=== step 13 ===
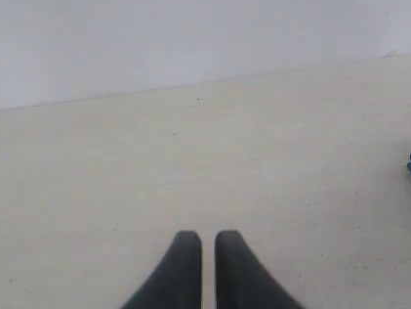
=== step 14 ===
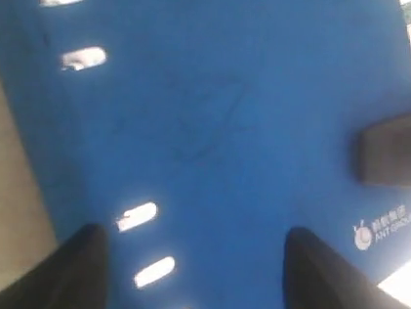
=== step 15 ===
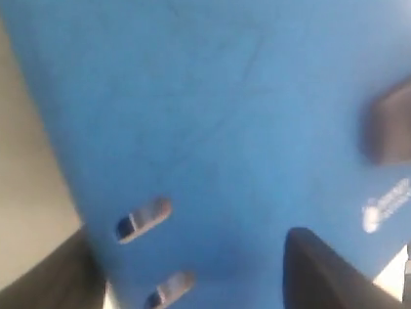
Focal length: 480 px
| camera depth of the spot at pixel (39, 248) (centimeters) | 20.9 |
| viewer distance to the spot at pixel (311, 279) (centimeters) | 10.1 |
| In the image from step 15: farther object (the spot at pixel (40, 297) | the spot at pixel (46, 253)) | spot at pixel (46, 253) |
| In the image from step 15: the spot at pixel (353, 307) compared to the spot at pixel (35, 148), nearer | spot at pixel (353, 307) |
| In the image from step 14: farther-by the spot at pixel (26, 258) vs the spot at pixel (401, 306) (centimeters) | 12.2 |
